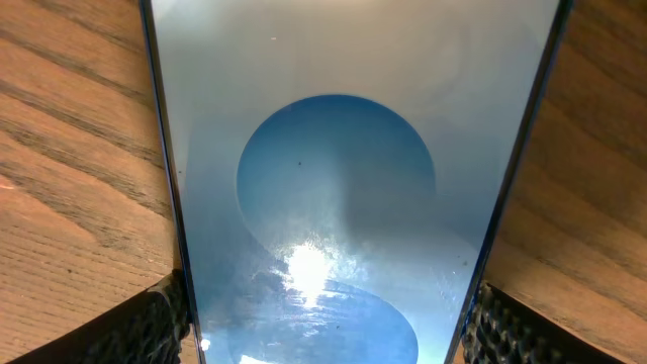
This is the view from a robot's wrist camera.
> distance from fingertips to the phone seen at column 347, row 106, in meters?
Roughly 0.056 m.
